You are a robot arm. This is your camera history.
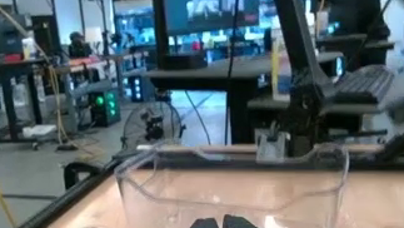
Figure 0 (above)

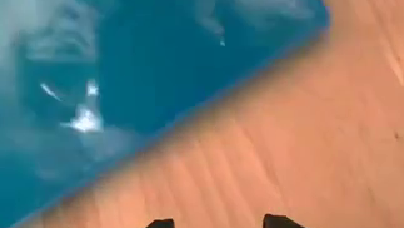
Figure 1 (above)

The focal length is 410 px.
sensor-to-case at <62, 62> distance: 0.5 feet
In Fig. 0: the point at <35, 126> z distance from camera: 14.4 feet
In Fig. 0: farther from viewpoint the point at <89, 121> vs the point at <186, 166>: the point at <89, 121>
